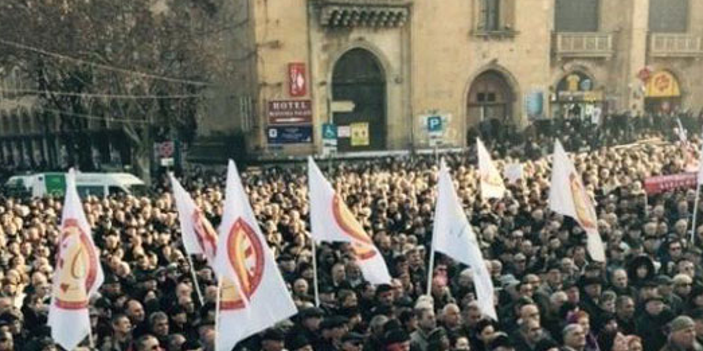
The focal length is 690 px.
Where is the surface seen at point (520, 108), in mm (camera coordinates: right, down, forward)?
(7921, -3144, 32435)

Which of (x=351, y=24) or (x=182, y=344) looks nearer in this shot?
(x=182, y=344)

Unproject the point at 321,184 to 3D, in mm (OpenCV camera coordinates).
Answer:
(-335, 106, 7871)

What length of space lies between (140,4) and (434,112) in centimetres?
1380

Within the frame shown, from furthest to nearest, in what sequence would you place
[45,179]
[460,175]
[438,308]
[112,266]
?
[45,179] → [460,175] → [112,266] → [438,308]

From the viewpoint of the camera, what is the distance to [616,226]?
11.1 m

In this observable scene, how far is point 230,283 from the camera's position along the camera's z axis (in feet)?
19.0

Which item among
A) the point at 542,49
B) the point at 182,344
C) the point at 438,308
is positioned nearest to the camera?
the point at 182,344

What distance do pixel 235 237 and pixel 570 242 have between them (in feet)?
21.0

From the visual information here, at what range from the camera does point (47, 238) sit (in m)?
12.3

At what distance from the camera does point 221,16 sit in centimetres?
2855

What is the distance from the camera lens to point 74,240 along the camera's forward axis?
270 inches

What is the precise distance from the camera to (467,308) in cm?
710

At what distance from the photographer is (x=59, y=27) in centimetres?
2089

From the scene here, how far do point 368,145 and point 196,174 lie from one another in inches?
304

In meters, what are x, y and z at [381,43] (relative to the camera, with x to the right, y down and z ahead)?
(1.24, -5.54, 29.15)

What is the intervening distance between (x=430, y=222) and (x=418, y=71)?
60.5 ft

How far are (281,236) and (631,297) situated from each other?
19.9 ft

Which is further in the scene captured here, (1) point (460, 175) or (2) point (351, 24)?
(2) point (351, 24)

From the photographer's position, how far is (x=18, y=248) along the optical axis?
10626 mm

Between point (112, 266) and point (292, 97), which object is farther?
point (292, 97)

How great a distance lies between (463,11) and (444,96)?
382 cm

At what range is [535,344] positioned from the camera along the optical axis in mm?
5990
